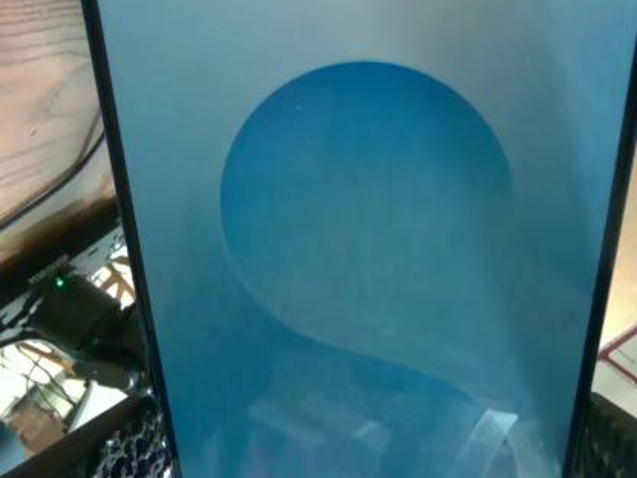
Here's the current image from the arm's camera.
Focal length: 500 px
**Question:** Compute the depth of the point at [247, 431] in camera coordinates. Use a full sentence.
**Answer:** The photo places the point at [247, 431] at a depth of 9.0 centimeters.

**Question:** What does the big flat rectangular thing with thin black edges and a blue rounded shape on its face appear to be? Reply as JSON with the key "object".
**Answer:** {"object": "phone or tablet with a screen"}

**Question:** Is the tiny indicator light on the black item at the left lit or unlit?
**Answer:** Lit, glowing green

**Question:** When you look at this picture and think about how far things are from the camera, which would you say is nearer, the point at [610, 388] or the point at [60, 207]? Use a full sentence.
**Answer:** Between the point at [610, 388] and the point at [60, 207], the one closer to the camera is the point at [60, 207].

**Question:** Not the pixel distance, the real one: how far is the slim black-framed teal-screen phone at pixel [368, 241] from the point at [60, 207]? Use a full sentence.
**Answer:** The slim black-framed teal-screen phone at pixel [368, 241] and the point at [60, 207] sit about 46.8 centimeters from each other.

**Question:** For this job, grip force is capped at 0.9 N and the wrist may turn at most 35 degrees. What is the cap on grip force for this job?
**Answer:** 0.9 N

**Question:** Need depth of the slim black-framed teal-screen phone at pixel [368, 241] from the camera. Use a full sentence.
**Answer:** The range from the camera to the slim black-framed teal-screen phone at pixel [368, 241] is 7.8 centimeters.

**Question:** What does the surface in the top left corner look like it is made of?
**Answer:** It looks like wood with a visible grain.

